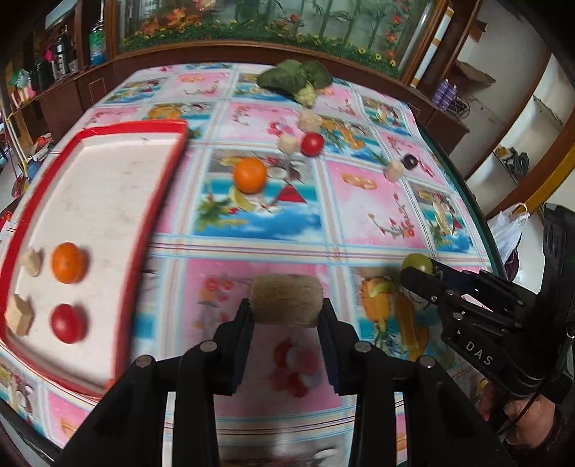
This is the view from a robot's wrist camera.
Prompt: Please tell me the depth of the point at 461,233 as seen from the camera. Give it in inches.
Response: 10.8

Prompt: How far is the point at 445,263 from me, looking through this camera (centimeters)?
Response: 23.2

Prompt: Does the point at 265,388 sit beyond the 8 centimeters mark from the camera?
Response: Yes

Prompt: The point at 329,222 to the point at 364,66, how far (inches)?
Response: 50.5

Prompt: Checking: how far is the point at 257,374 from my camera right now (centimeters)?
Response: 13.8

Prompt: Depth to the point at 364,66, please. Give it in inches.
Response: 35.0

